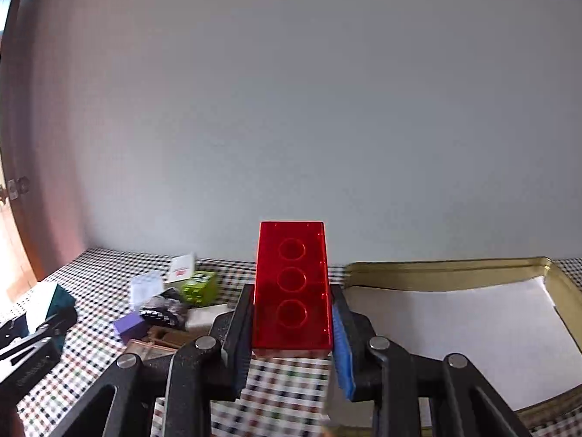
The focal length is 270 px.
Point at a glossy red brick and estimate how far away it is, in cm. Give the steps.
Pixel: (292, 284)
Edges: (254, 286), (330, 286)
Size in the image = 330 − 254 = 76 px
Actual size ≈ 3.2 cm
Distance from the camera = focal length × actual size / size in the image = 270 × 3.2 / 76 = 11.4 cm
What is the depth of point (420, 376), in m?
0.07
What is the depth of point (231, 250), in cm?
43.0
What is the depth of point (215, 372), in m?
0.07
